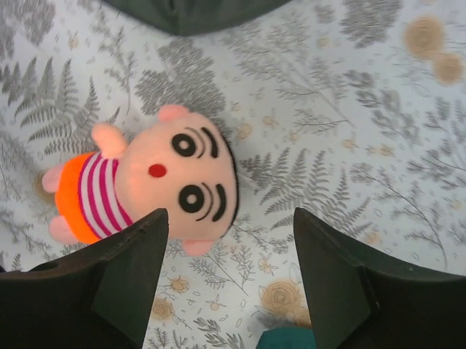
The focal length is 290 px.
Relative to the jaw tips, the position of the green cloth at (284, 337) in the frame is lower.
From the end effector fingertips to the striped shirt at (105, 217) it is 14.6 cm.
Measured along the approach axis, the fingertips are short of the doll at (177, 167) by 6.7 cm.
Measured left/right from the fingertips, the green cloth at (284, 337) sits 5.4 cm to the right.
